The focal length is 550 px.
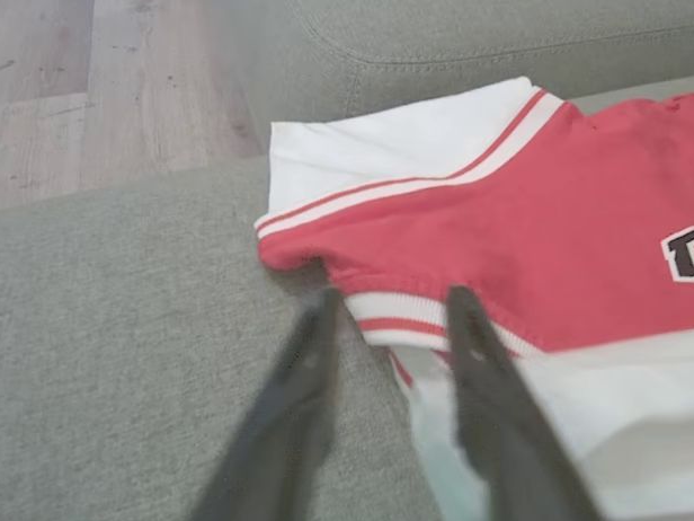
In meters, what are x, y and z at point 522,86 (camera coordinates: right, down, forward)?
(0.088, -0.087, 0.269)

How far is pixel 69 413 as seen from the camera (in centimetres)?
17.0

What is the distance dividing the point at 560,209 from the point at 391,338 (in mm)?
103

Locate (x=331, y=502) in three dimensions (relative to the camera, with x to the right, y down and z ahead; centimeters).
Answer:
(-0.4, 6.4, 14.6)

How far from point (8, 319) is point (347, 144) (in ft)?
0.511

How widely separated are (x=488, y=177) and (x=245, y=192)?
108 millimetres

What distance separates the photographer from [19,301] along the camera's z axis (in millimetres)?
207

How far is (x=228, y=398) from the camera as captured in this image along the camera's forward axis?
0.170 m

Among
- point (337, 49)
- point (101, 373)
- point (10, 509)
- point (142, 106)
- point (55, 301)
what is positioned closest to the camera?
point (10, 509)

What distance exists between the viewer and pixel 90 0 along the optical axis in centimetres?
125.3

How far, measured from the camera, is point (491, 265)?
190 mm

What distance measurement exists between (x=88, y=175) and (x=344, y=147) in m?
0.697

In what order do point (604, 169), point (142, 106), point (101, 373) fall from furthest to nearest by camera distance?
point (142, 106), point (604, 169), point (101, 373)

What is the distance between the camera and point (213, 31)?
3.720 feet

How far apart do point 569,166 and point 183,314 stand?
171 mm

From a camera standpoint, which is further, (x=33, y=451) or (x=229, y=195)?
(x=229, y=195)

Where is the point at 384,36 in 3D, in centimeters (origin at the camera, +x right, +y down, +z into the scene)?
(2.9, -17.1, 41.8)

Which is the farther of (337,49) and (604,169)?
(337,49)

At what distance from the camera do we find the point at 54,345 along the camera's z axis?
19.0cm

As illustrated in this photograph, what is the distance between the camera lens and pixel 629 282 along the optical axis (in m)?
0.188

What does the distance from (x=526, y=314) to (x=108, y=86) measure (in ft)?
3.320

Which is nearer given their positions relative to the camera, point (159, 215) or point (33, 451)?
point (33, 451)

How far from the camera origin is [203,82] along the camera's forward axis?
101.2 centimetres
